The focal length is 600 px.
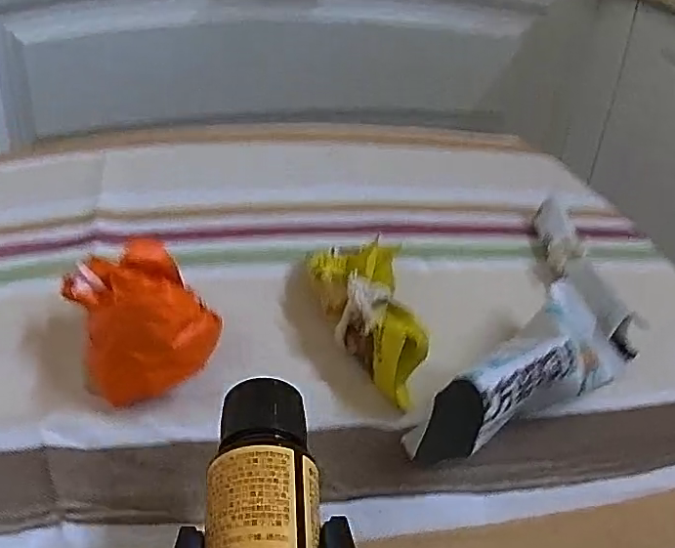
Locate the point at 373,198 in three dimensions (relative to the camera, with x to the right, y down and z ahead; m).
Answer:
(0.019, -0.039, 0.305)

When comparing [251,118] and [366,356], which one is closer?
[366,356]

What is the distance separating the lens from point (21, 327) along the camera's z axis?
7.82 inches

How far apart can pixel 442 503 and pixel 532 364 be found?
47 mm

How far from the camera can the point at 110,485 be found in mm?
149

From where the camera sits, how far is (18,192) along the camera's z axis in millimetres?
284

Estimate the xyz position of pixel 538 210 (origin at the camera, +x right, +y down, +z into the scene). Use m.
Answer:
(0.106, -0.036, 0.305)

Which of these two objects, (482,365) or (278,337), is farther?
(278,337)

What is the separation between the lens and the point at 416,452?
6.59 inches

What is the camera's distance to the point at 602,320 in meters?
0.221

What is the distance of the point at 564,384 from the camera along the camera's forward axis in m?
0.176

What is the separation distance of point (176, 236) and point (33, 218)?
0.077m

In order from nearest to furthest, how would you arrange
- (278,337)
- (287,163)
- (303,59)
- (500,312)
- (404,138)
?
(278,337) < (500,312) < (287,163) < (404,138) < (303,59)

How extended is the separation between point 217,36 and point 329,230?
428mm

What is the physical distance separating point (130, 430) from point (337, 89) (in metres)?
0.595

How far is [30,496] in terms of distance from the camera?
14.2cm

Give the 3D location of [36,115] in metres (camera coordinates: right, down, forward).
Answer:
(-0.319, -0.188, 0.586)

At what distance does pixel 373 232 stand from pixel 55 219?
0.492ft

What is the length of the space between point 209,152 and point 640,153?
607 mm

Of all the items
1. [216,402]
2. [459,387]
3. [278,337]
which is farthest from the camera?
[278,337]

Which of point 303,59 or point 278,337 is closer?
point 278,337

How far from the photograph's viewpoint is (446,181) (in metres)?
0.335

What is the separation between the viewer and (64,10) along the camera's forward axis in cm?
53.0
